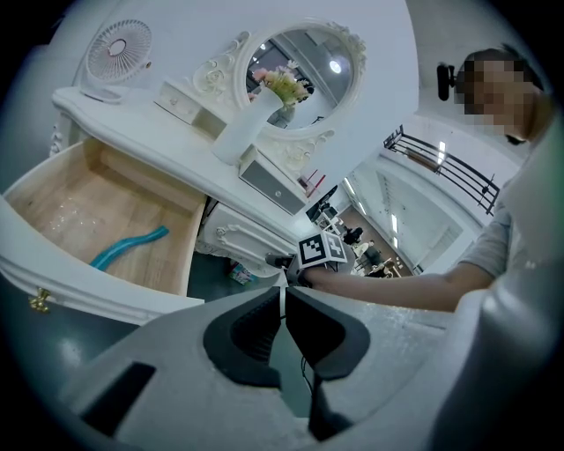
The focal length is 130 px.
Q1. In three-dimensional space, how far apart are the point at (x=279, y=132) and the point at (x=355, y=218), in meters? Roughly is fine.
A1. 4.95 meters

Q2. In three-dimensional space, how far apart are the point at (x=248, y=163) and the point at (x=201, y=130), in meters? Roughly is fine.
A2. 0.27 meters

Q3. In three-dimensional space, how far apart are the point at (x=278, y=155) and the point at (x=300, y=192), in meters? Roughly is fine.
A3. 0.26 meters

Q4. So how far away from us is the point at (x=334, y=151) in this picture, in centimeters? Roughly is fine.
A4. 69 centimeters

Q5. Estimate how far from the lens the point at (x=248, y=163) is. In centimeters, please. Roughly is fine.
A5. 35 centimeters

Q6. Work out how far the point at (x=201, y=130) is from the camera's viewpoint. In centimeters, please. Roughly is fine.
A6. 39 centimeters

